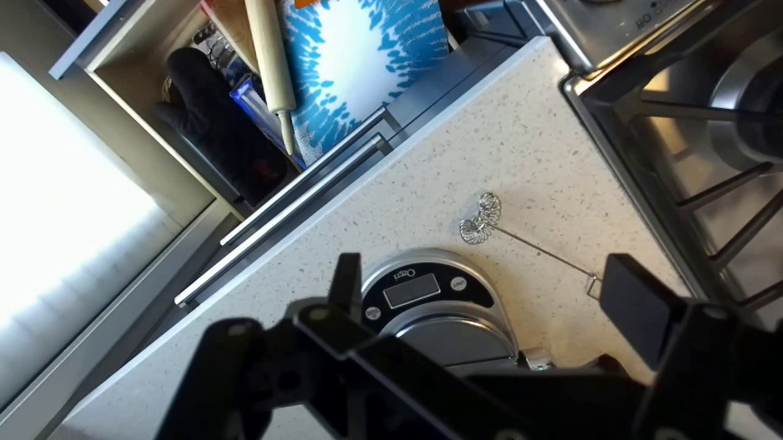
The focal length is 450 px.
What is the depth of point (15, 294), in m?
0.70
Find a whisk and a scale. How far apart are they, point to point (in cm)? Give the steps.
Whisk: pixel (477, 228), depth: about 42.1 cm
Scale: pixel (430, 300), depth: about 43.9 cm
Difference across the image: about 8.2 cm
Depth difference = 43.9 - 42.1 = 1.8 cm
Distance = sqrt(difference across the image^2 + depth difference^2) = sqrt(8.2^2 + 1.8^2) = 8.4 cm
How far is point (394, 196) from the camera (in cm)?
41.7
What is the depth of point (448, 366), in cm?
45.1
